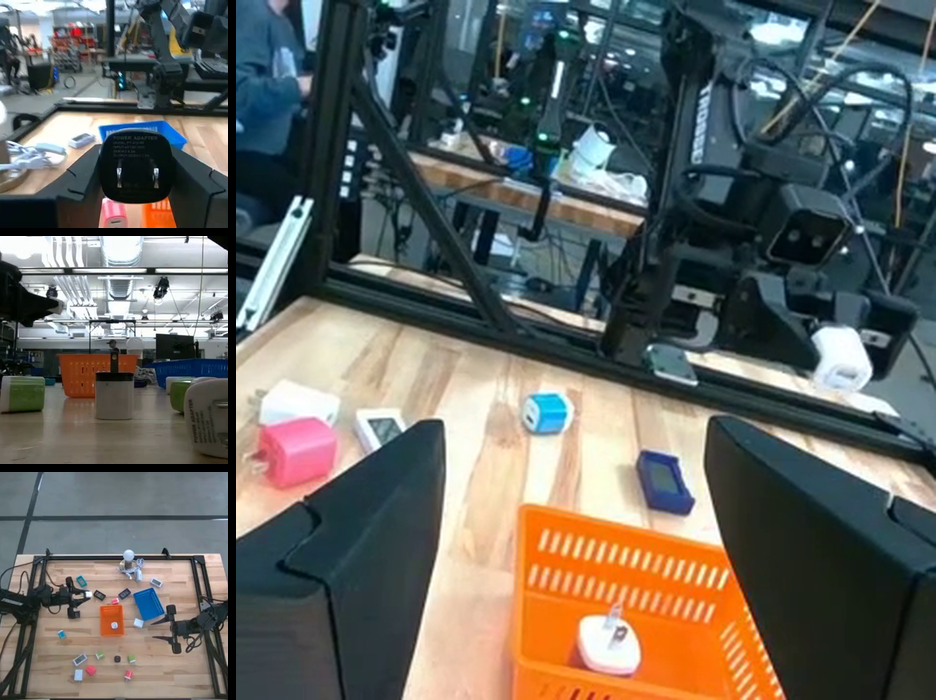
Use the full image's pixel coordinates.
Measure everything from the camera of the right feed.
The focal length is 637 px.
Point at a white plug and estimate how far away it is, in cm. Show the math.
Pixel: (604, 645)
Edges: (578, 642), (637, 642)
Size in pixels = 637 - 578 = 59 px
Real size ≈ 3.1 cm
Depth = focal length × real size / size in pixels = 637 × 3.1 / 59 = 33.5 cm
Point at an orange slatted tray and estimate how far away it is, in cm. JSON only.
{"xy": [641, 582], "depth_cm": 38.3}
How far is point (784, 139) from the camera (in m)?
0.511
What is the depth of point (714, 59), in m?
0.574
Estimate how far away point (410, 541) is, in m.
0.084
